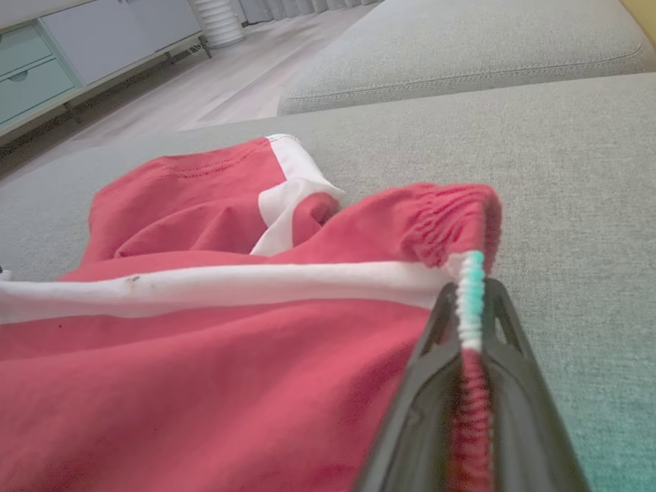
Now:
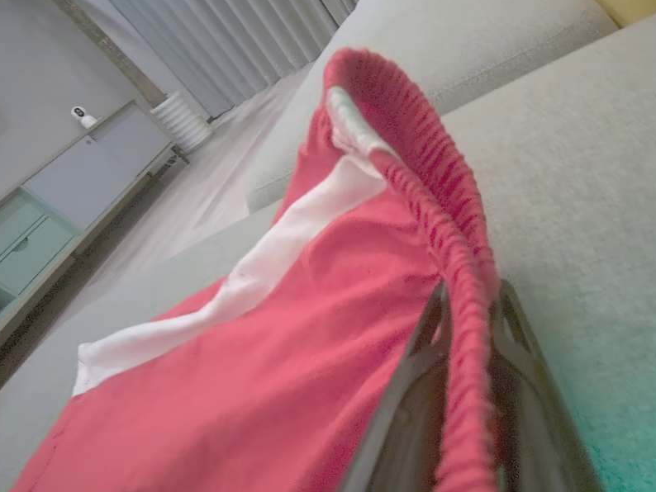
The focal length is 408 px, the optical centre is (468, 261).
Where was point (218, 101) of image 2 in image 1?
[259, 9]
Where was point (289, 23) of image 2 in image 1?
out of view
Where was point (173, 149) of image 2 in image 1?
[200, 38]
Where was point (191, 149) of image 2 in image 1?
[217, 44]
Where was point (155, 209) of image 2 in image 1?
[163, 90]
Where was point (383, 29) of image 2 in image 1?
out of view
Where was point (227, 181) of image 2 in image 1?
[245, 88]
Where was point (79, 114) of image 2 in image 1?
out of view
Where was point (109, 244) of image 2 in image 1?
[105, 108]
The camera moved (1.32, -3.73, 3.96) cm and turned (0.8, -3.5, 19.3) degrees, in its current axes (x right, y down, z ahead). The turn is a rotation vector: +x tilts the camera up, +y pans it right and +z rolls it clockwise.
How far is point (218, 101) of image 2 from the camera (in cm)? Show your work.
In image 1: (259, 9)
Lens distortion: small
Corrected for the turn = (259, 9) rotated by (-0.8, 3.5, -19.3) degrees = (224, 101)
Disparity in x = 224 - 218 = 6 px, too small to triangulate
Depth by eye ~ 355.4 cm
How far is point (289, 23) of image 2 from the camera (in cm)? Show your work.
In image 1: out of view, so can't triangulate
Depth by eye ~ 321.8 cm
